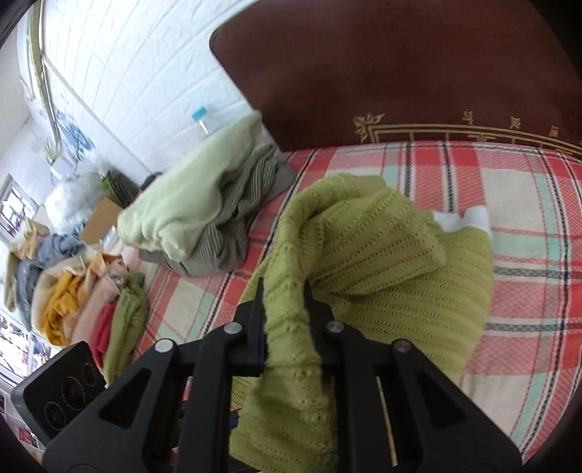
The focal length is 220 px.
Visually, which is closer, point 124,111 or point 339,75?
point 339,75

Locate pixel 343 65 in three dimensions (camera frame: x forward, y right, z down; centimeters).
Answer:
(21.0, 7.3, -20.2)

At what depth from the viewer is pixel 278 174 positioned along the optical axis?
1.031 ft

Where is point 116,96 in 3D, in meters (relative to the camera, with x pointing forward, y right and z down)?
(0.427, -0.482, -0.395)

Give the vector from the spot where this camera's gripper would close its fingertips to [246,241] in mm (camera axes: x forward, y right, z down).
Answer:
(151, -47, -25)

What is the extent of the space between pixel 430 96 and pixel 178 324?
442 millimetres

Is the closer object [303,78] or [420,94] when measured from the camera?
[420,94]

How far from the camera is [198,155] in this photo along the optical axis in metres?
0.257

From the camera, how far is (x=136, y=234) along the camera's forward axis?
10.30 inches

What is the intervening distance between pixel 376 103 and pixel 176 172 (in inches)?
10.55

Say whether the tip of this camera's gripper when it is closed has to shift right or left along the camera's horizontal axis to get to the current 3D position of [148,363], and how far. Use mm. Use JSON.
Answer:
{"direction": "left", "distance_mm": 45}

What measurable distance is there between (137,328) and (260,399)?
0.346 meters

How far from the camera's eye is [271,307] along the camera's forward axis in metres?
0.079

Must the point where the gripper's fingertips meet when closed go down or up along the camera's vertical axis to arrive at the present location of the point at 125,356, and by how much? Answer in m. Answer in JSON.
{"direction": "down", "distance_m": 0.173}

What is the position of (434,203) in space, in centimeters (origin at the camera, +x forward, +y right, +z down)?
(18.5, 15.0, -2.9)

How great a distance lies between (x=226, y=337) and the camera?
0.071 m

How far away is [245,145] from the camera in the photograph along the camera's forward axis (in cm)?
28.9

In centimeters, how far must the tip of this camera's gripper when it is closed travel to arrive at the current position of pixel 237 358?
6.5

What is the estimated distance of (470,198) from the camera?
0.163 meters

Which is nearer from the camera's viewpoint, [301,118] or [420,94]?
[420,94]

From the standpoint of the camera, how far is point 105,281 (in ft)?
1.042

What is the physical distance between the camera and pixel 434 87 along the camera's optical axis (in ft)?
0.573

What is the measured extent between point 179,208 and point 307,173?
18.0cm

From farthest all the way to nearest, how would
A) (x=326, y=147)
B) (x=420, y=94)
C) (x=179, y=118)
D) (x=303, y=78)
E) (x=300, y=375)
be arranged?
(x=179, y=118) > (x=326, y=147) > (x=303, y=78) > (x=420, y=94) > (x=300, y=375)

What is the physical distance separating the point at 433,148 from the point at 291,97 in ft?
0.683

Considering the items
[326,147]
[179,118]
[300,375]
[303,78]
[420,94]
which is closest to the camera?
[300,375]

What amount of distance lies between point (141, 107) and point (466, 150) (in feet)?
2.287
